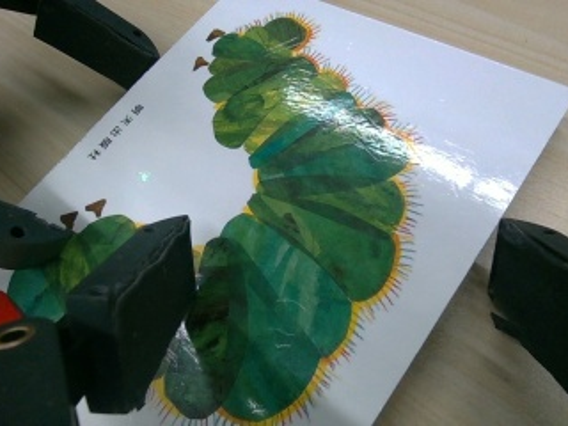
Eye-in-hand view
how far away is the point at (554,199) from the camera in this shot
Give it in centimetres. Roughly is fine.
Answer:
11 cm
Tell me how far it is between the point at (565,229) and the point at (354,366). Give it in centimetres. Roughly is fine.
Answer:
7 cm
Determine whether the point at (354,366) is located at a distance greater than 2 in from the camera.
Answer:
yes
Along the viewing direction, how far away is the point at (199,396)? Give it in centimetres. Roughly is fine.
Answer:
10 cm
